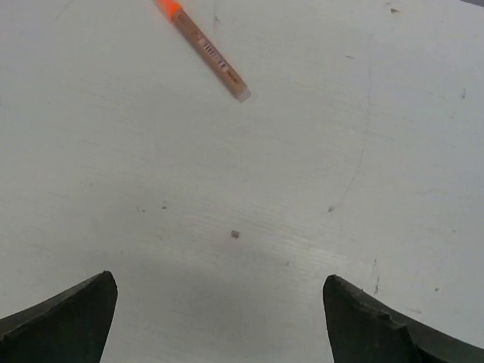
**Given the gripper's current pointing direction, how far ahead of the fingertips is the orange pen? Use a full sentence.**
The forward distance from the fingertips along the approach axis to the orange pen is 18.5cm.

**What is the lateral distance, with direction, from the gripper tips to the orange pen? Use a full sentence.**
Laterally, the orange pen lies away from the gripper tips by 0.4cm right.

